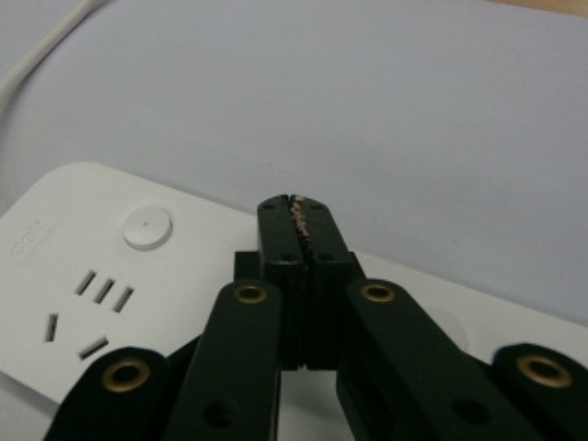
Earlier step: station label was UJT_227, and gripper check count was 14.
Question: What's the depth of the power strip @ (x=43, y=274) in this frame?
Answer: 10.5cm.

Question: Which one is closer to the lens, the surface at (x=135, y=318) or the surface at (x=24, y=81), in this image?
Answer: The surface at (x=135, y=318).

Question: depth from camera for the surface at (x=89, y=30)
Answer: 23.7cm.

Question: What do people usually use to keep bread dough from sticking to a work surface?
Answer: A dusting of flour

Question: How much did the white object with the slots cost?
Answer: Can't tell from the photo

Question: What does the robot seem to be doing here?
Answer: Possibly working with the power strip

Question: What's the distance to the surface at (x=583, y=403) from the camera position?
Answer: 5.5cm.

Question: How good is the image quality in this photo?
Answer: The photo is rather dim, soft and a bit grainy.

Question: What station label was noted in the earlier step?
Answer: UJT_227

